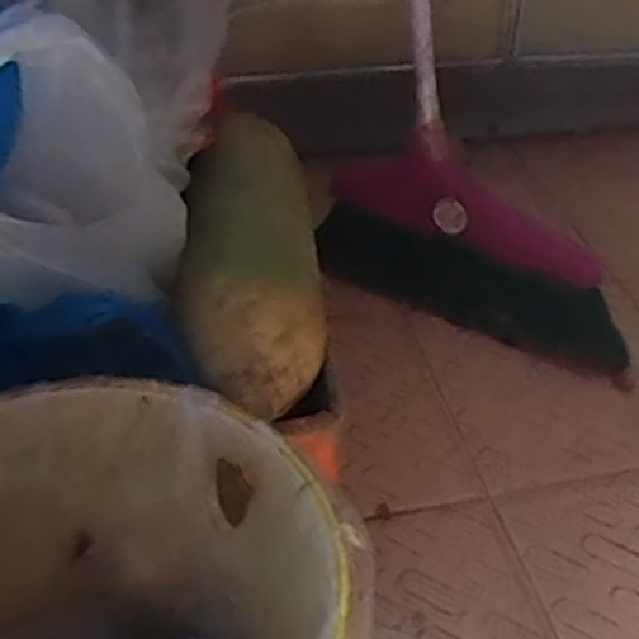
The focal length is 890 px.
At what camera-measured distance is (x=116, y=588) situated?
0.435m

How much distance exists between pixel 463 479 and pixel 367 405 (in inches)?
3.51

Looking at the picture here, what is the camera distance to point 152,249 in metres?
0.439

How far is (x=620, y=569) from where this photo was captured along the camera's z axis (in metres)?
0.559

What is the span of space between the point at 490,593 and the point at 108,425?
278mm

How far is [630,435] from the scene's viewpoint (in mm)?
646

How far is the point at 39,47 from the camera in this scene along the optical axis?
1.035 ft

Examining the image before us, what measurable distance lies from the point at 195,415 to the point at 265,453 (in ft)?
0.121

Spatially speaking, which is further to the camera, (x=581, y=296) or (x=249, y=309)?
(x=581, y=296)

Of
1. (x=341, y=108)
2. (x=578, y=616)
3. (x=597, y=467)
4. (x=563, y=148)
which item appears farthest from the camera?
(x=563, y=148)

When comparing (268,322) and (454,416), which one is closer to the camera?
(268,322)

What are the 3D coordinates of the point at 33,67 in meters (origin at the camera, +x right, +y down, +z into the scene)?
(-0.103, -0.091, 0.323)

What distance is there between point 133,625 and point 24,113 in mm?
244

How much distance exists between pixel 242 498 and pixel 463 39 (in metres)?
0.595

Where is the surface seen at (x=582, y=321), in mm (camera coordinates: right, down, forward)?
(212, 2, 711)

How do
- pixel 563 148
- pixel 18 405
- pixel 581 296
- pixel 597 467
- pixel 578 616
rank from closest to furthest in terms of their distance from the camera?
pixel 18 405, pixel 578 616, pixel 597 467, pixel 581 296, pixel 563 148

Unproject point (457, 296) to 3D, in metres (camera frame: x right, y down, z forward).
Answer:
(0.111, -0.019, 0.716)

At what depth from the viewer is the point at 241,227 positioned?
18.83 inches

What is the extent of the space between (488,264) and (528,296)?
41 millimetres

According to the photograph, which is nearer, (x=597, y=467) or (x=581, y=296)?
(x=597, y=467)

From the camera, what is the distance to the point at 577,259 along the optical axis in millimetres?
696

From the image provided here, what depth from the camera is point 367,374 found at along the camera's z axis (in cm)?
67.4

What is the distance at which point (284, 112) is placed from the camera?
2.705 feet
